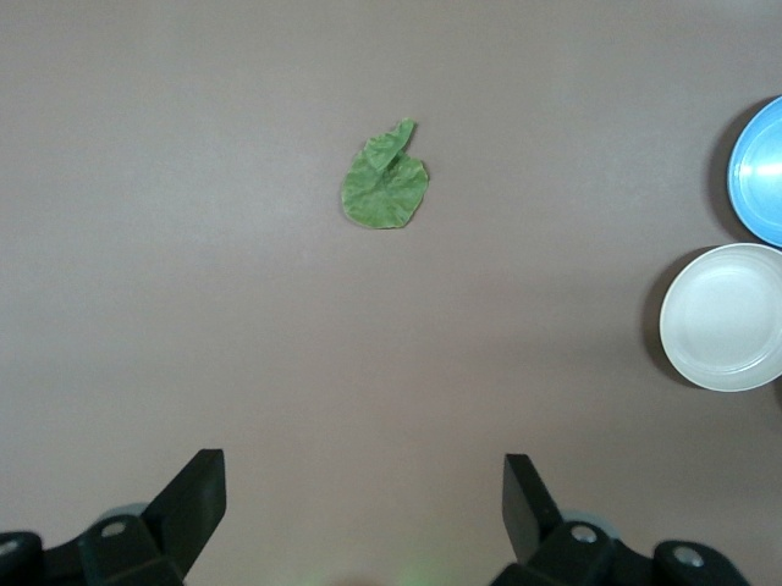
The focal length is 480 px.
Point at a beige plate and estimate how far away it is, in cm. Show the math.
Location: (725, 316)
Endpoints: (720, 247), (720, 391)
Span in pixels = 391 - 247 = 144 px
Real span ≈ 19.3 cm
Depth = focal length * real span / span in pixels = 480 * 19.3 / 144 = 64.3 cm
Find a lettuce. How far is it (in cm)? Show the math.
Location: (385, 184)
Endpoints: (364, 226), (415, 125)
Span in pixels = sqrt((415 - 364)^2 + (226 - 125)^2) = 113 px
Real span ≈ 14.7 cm
Depth = focal length * real span / span in pixels = 480 * 14.7 / 113 = 62.4 cm
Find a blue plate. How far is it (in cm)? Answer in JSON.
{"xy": [759, 172], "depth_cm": 60.5}
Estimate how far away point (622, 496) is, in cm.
68.1
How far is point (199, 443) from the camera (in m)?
0.693
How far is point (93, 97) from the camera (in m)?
0.626
